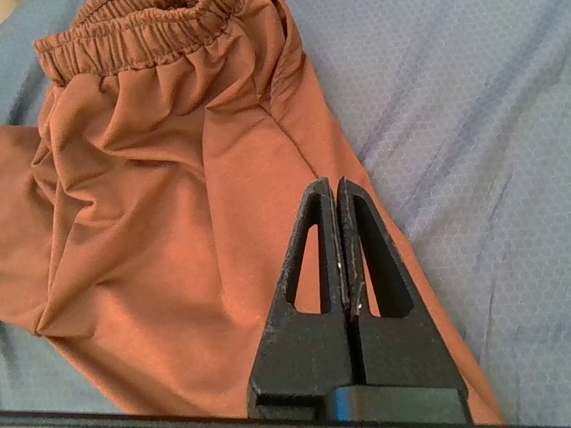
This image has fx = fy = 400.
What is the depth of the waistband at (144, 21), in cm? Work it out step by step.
True span ~ 16.1 cm
Opposite edges: (34, 43), (240, 2)
Apparent span = sqrt((240 - 34)**2 + (43 - 2)**2) = 210 px
Depth = focal length * true span / apparent span = 400 * 16.1 / 210 = 30.7 cm
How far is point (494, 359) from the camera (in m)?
0.259
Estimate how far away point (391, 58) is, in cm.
34.6
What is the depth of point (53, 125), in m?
0.304
